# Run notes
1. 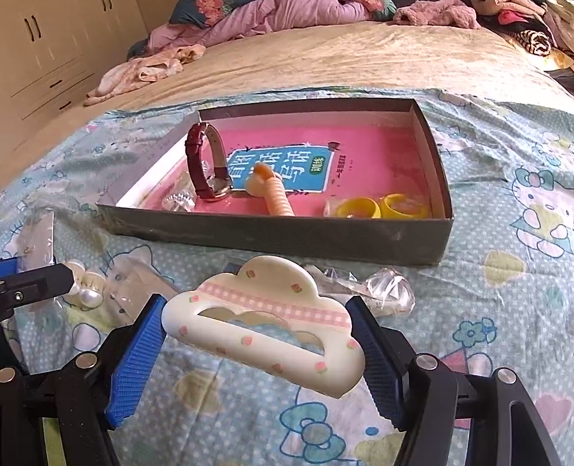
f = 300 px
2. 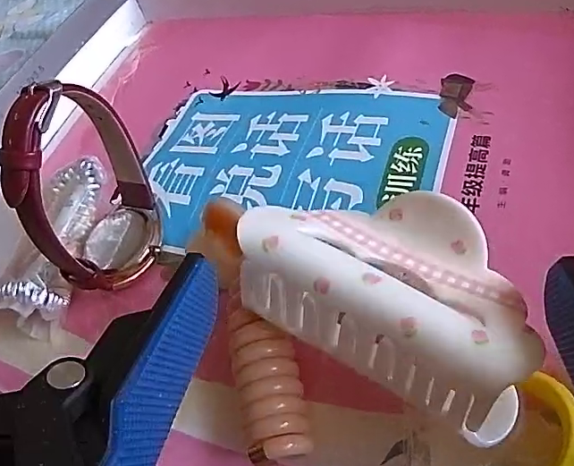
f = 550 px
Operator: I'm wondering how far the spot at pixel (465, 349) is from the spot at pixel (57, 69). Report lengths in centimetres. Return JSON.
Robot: {"estimate_cm": 24.6}
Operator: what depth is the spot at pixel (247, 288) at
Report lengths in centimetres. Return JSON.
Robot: {"estimate_cm": 13.6}
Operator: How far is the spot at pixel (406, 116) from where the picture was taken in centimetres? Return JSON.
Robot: {"estimate_cm": 19.4}
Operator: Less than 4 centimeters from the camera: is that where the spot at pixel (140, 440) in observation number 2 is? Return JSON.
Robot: {"estimate": false}
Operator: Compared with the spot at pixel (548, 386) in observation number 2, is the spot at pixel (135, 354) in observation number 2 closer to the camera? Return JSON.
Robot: {"estimate": true}
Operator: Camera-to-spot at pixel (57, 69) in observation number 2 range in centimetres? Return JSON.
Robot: {"estimate_cm": 26.1}
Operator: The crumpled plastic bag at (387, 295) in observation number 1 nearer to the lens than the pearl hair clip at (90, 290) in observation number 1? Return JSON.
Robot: {"estimate": true}
